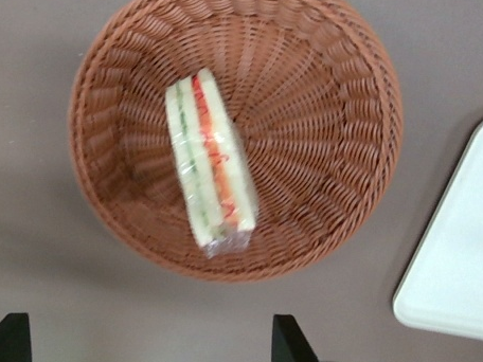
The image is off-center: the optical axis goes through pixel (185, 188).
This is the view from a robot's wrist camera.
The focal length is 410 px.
**Question:** Express the sandwich's location in a fingertip-centered frame whose axes match the camera (x forward, y right, z up). Units: cm.
**Answer:** 17.0, 3.3, 7.1

